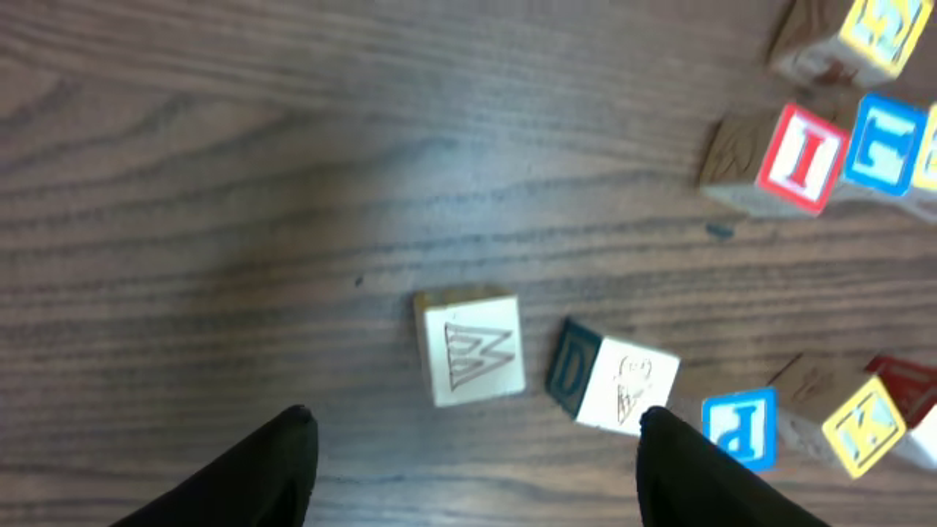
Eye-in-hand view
width check, the O-faced cube at (609, 379) vs 70 mm: is it wider
Return a boolean.

False

How far into the scene is the O-faced cube at (609, 379), counting from the camera?

The estimated depth of the O-faced cube at (609, 379) from the camera is 154 mm.

